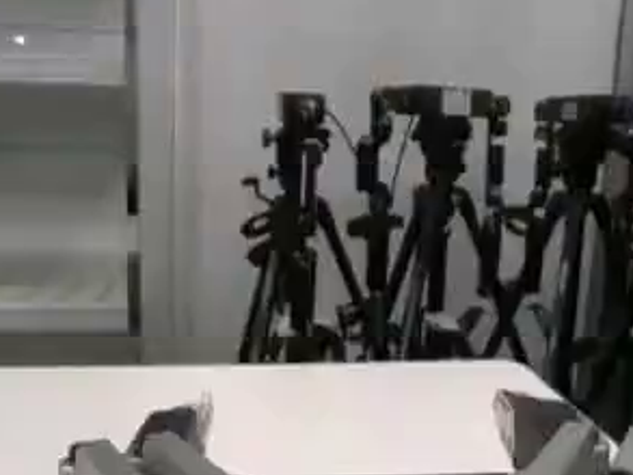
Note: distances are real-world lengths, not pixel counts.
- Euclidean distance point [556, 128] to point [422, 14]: 0.48 m
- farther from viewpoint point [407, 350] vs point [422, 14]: point [422, 14]
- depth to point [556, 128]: 1.35 m
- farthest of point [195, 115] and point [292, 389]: point [195, 115]
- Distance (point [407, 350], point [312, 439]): 0.75 m
